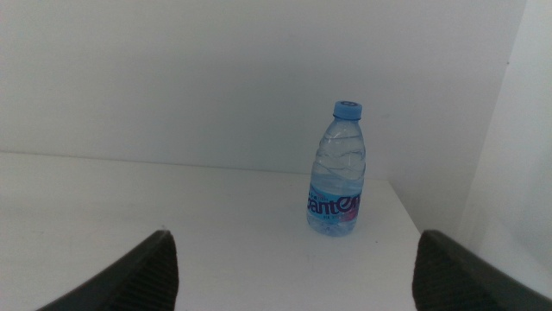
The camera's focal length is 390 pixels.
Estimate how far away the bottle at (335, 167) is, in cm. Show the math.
Real span ~ 6.1 cm
Edges: (312, 165), (364, 171)
Span in the image = sqrt((364 - 312)**2 + (171 - 165)**2) = 52 px
Depth = focal length * real span / span in the image = 390 * 6.1 / 52 = 45.8 cm
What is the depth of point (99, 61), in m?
0.58
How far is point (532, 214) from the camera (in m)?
0.49
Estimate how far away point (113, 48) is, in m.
0.57
